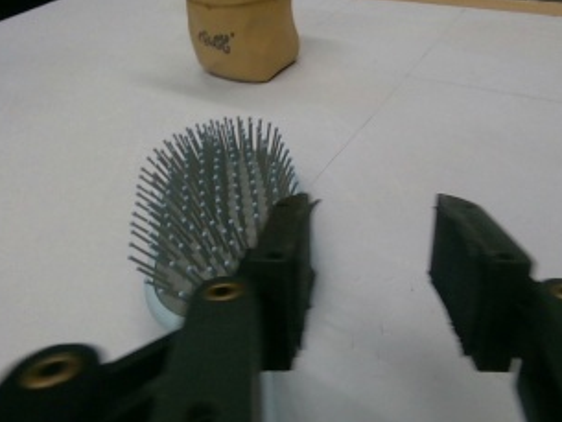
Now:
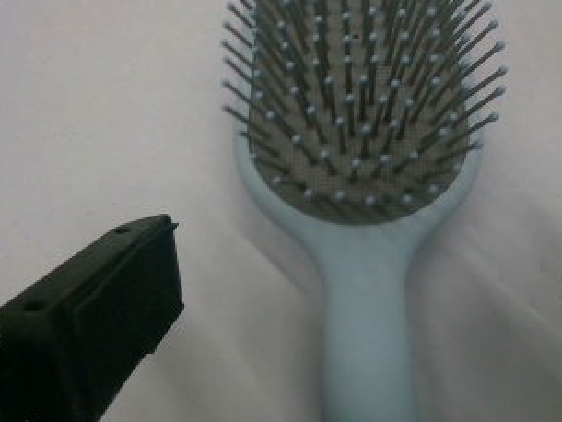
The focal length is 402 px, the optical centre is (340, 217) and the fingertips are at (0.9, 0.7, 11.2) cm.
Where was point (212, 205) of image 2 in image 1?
[133, 341]
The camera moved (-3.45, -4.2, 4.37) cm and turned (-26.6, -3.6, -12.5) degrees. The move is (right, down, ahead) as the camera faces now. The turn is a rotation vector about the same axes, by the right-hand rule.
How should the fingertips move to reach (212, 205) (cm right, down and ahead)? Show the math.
In image 1: (133, 341)
Lens distortion: small
Corrected for the turn = (133, 341) rotated by (26.6, 3.6, 12.5) degrees = (165, 107)
Parallax in y = 107 − 205 = -98 px
Pixels from centre = 107 − 217 = -110 px
Depth = (focal length × move down − pixels from centre × move ahead) / parallax = (402 × (-4.2) − (-110) × 4.37) / (-98) = (-1688.4 − (-480.7)) / (-98) = -1207.7 / (-98) = 12.3 cm
Right of the camera = (x − centre x) × depth / focal length = (212 − 340) × 12.3 / 402 = -3.9 cm
Down from the camera = (y − centre y) × depth / focal length = (205 − 217) × 12.3 / 402 = -0.4 cm
Offset = (right, down, depth) − fingertips = (-3.9, -0.4, 12.3) − (0.9, 0.7, 11.2) = (-4.8, -1.1, 1.1) cm
Between the fingers? maybe
